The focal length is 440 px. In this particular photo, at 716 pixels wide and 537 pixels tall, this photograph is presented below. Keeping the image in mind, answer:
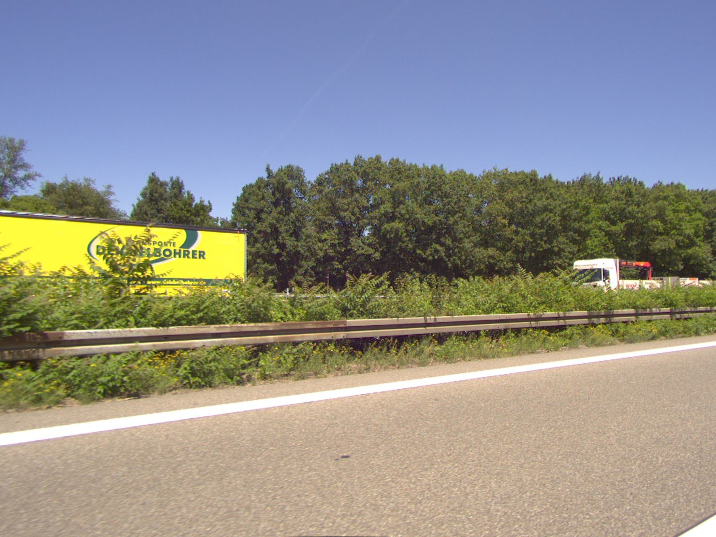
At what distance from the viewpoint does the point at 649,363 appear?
26.0 feet

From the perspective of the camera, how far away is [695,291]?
14.7 m

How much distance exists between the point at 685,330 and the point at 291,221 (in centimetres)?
4708

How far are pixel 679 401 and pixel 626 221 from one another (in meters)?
76.8

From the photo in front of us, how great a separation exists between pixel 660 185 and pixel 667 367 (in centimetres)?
7950

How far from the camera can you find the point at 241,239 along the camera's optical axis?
62.6 ft

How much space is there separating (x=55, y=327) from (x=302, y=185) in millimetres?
59371

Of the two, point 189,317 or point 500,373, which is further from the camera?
point 500,373

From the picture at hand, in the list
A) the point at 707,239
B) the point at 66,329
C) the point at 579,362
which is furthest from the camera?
the point at 707,239

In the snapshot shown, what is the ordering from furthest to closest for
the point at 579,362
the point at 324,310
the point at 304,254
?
the point at 304,254 → the point at 579,362 → the point at 324,310

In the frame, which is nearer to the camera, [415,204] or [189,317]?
[189,317]

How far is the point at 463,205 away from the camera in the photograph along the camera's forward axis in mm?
60180

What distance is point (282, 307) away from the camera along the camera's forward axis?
7.65 meters

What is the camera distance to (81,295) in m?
6.58

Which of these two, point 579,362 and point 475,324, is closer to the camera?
point 579,362

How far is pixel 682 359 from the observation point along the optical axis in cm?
832

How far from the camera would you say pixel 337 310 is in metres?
7.93

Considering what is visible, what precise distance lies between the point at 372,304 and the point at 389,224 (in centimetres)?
4637

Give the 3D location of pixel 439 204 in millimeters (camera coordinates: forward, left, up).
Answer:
(57495, -10415, 7891)

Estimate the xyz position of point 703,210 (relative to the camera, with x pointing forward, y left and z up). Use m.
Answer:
(75.89, -57.36, 9.28)

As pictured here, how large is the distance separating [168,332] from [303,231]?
2034 inches

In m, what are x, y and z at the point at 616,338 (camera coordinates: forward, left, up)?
(10.96, -6.27, -1.64)

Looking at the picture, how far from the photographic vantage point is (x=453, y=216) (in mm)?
57881
